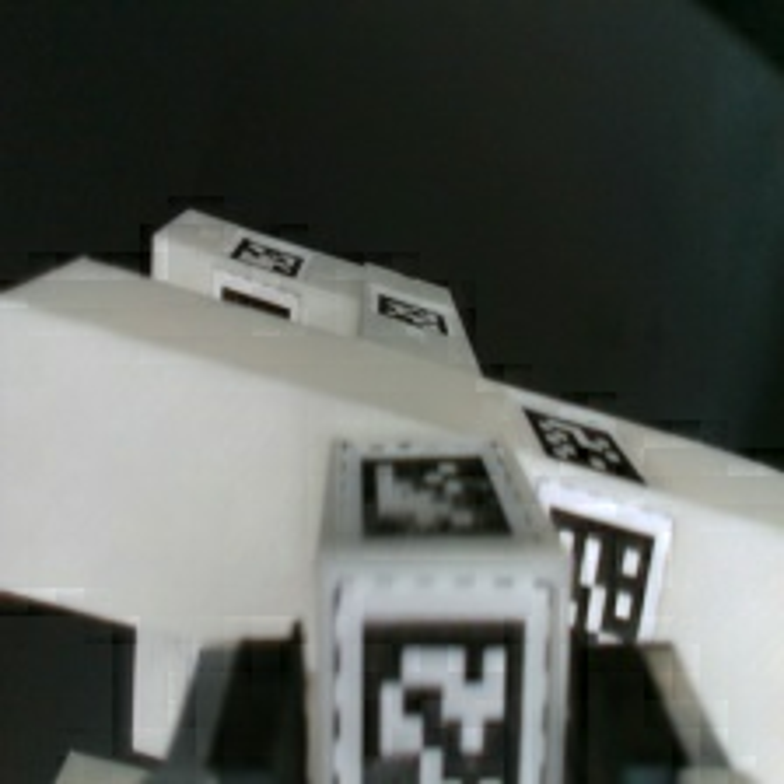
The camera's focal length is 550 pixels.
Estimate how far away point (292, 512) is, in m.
0.098
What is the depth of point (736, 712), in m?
0.107
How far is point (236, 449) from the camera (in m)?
0.097
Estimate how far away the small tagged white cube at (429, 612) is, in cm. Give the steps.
Physical size ~ 2.8 cm
Edge pixels: (320, 612), (565, 612)
Size in the image = 565 - 320 = 245 px
Depth = focal length * physical size / size in the image = 550 * 2.8 / 245 = 6.3 cm
